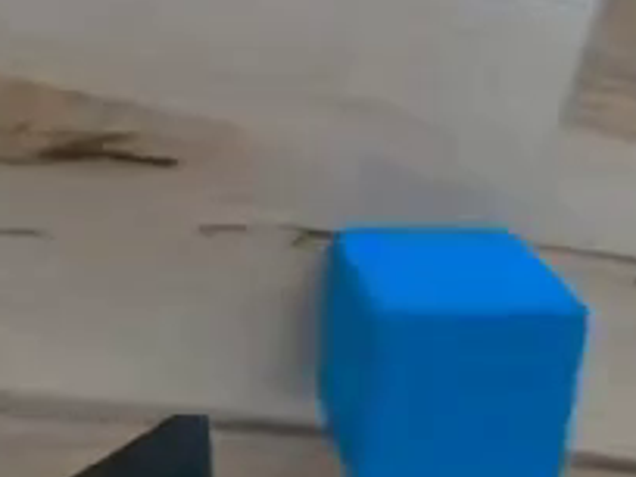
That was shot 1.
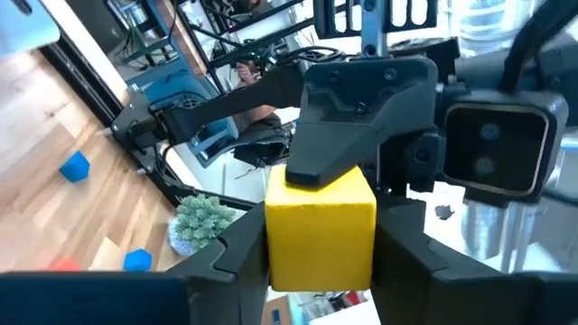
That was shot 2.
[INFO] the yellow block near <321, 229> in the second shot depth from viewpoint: 8.3 cm
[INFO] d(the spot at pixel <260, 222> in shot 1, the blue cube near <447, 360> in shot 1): 3.9 cm
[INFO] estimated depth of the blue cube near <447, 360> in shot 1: 13.3 cm
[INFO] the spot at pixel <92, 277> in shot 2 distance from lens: 3.5 cm
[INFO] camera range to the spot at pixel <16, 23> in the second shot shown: 41.7 cm
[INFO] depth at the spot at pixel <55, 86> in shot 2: 50.3 cm
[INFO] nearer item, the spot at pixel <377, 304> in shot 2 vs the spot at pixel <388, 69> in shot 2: The spot at pixel <377, 304> in shot 2
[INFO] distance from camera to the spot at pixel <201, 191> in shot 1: 15.3 cm
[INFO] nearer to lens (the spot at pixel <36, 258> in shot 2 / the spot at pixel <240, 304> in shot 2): The spot at pixel <240, 304> in shot 2
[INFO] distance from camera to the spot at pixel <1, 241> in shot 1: 15.1 cm
